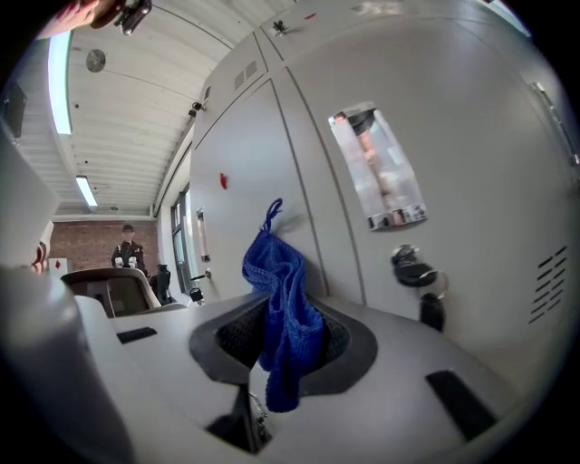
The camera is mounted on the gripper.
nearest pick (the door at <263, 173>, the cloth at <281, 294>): cloth
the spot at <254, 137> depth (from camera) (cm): 16
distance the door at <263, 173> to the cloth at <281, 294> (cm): 13
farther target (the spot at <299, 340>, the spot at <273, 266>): spot at <273, 266>
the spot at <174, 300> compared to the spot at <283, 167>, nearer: spot at <283, 167>
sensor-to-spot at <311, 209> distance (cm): 12
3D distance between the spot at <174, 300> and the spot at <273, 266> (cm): 358
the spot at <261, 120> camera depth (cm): 15
